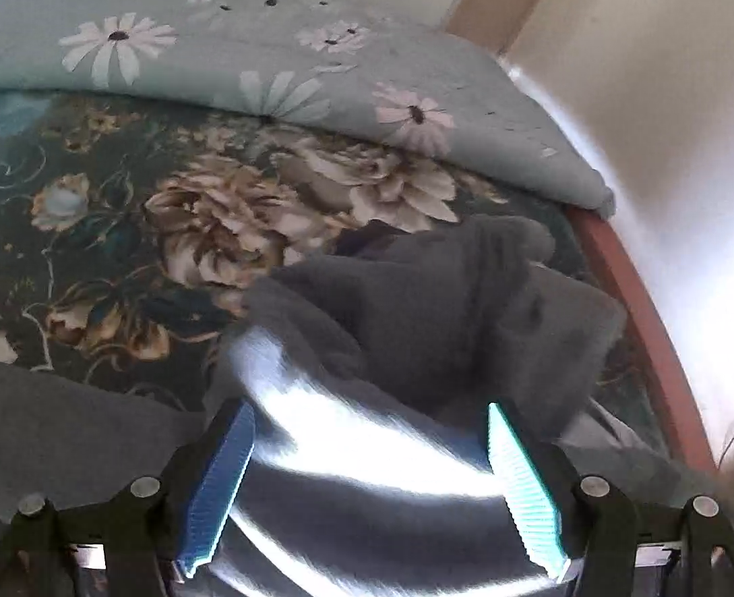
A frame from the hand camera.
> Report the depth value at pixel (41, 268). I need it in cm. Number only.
26.4
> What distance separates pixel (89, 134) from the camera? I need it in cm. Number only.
37.9
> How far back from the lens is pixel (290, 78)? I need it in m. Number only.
0.486
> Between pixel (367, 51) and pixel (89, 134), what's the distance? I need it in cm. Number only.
52.6
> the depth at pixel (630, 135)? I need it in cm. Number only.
173.1
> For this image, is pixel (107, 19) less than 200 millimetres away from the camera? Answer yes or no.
no
